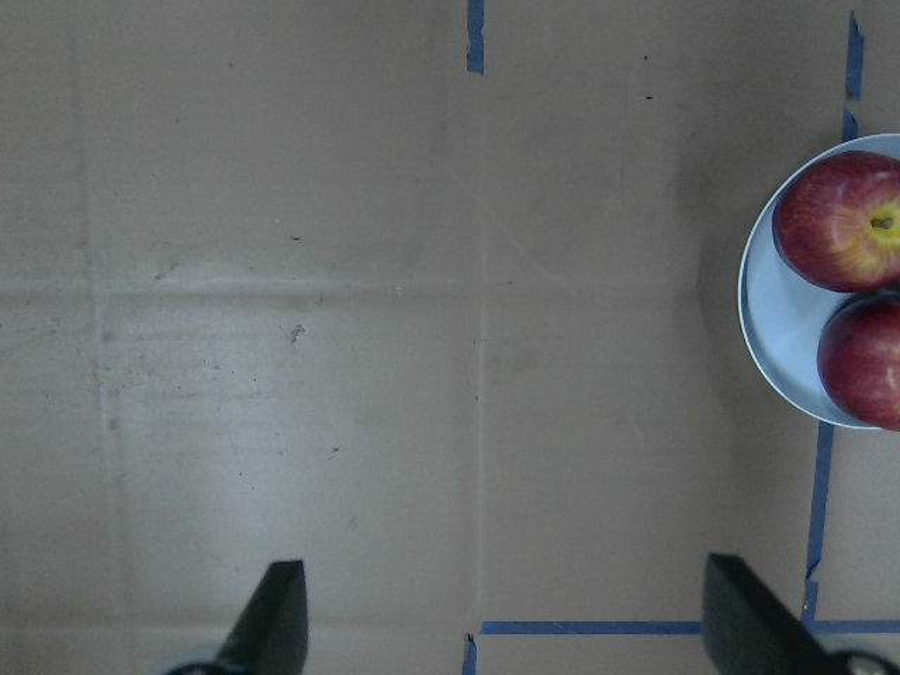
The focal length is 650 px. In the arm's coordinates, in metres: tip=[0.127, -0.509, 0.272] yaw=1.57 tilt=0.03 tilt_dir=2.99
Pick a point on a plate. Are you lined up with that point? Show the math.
Plate: at (785, 310)
Going straight down, the gripper lands at: (473, 396)
Error right in the image ≈ 0.200 m
Error up in the image ≈ 0.052 m
Image right, in the arm's axes = (cos(yaw), sin(yaw)) = (cos(1.57), sin(1.57)) = (0.001, 1.000)
Image up, in the arm's axes = (-sin(yaw), cos(yaw)) = (-1.000, 0.001)
Move = error right × image right + error up × image up = 0.200 × (0.001, 1.000) + 0.052 × (-1.000, 0.001) = (-0.052, 0.200) m
Target = tip + move = (0.127, -0.509) + (-0.052, 0.200) = (0.075, -0.309) m
Length of the move = √((-0.052)² + 0.200²) = 0.207 m
Lined up (within 0.02 m)? 0.207 ≥ 0.02, so no
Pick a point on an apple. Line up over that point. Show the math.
Apple: at (836, 218)
Going straight down, the gripper lands at: (473, 396)
Error right in the image ≈ 0.193 m
Error up in the image ≈ 0.102 m
Image right, in the arm's axes = (cos(yaw), sin(yaw)) = (cos(1.57), sin(1.57)) = (0.001, 1.000)
Image up, in the arm's axes = (-sin(yaw), cos(yaw)) = (-1.000, 0.001)
Move = error right × image right + error up × image up = 0.193 × (0.001, 1.000) + 0.102 × (-1.000, 0.001) = (-0.102, 0.193) m
Target = tip + move = (0.127, -0.509) + (-0.102, 0.193) = (0.025, -0.316) m
Length of the move = √((-0.102)² + 0.193²) = 0.218 m
Already lined up (within 0.02 m)? 0.218 ≥ 0.02, so no
